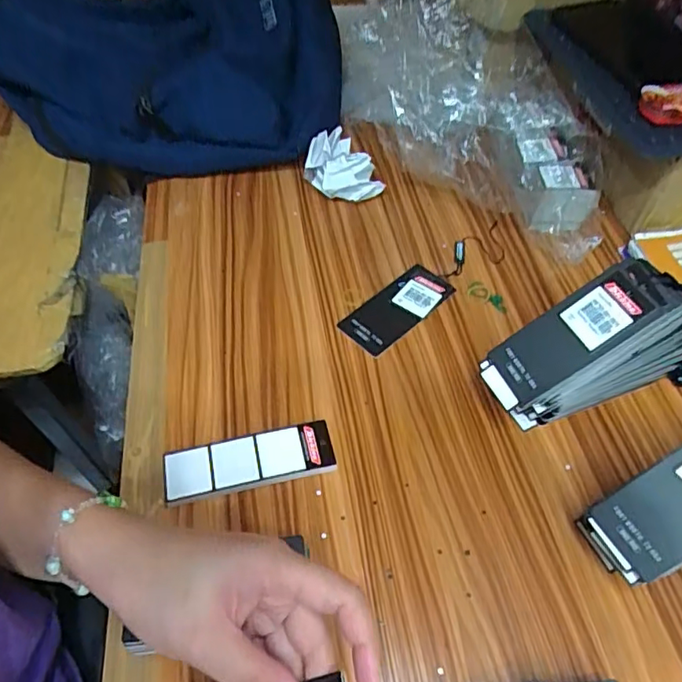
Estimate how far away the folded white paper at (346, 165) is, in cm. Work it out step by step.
Endpoints: (313, 138), (373, 198)
True size ~ 8.8 cm
Size in the image = sqrt((373 - 313)**2 + (198 - 138)**2) = 85 px
Focal length ~ 560 px
Distance = focal length * true size / size in the image = 560 * 8.8 / 85 = 58.0 cm
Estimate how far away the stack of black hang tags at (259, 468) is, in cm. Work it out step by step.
Endpoints: (164, 480), (332, 443)
True size ~ 12.3 cm
Size in the image = sqrt((332 - 164)**2 + (480 - 443)**2) = 172 px
Distance = focal length * true size / size in the image = 560 * 12.3 / 172 = 40.0 cm
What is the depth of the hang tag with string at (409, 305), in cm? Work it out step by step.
Endpoints: (341, 331), (464, 239)
True size ~ 14.1 cm
Size in the image = sqrt((464 - 341)**2 + (331 - 239)**2) = 154 px
Distance = focal length * true size / size in the image = 560 * 14.1 / 154 = 51.3 cm
